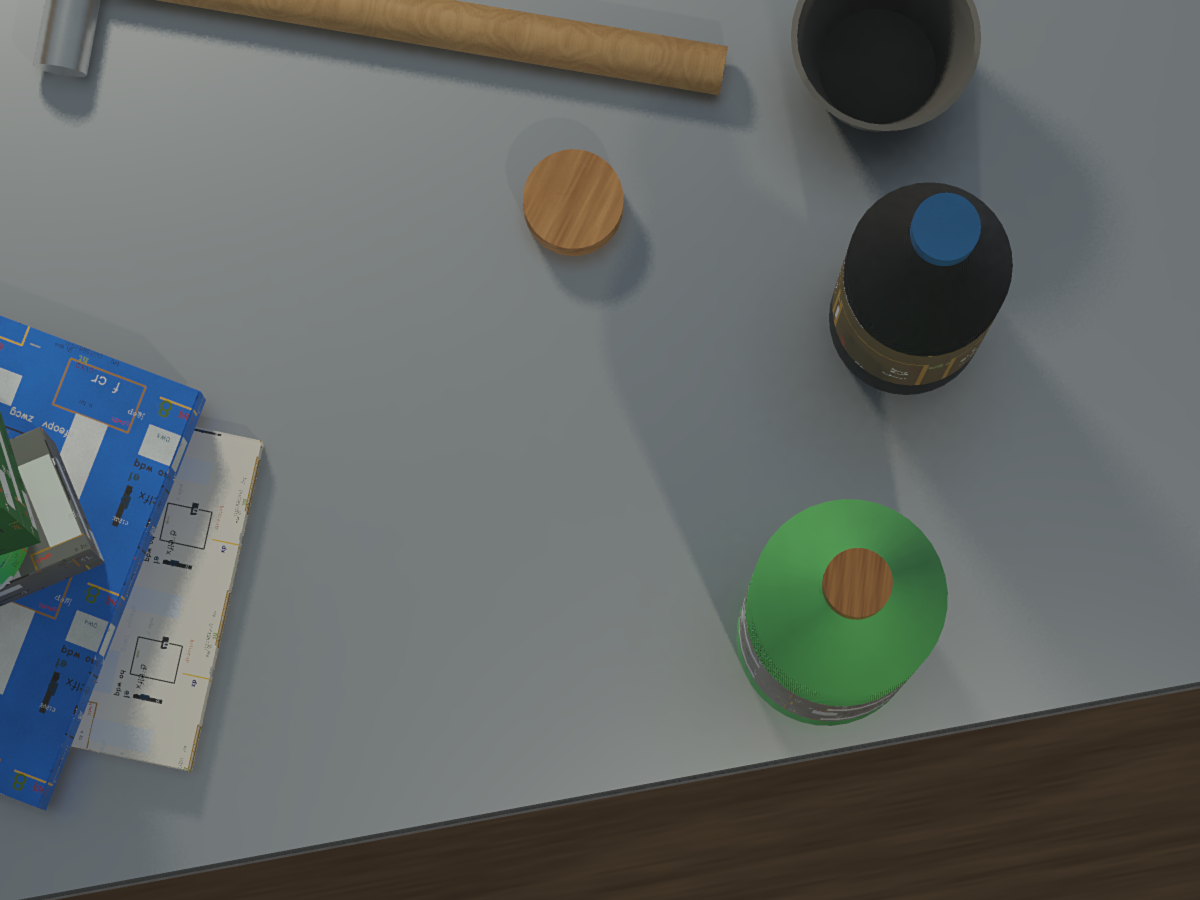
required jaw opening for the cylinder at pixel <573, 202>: 0.05m
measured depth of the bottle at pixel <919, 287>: 2.42m
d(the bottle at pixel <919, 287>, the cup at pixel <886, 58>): 0.27m
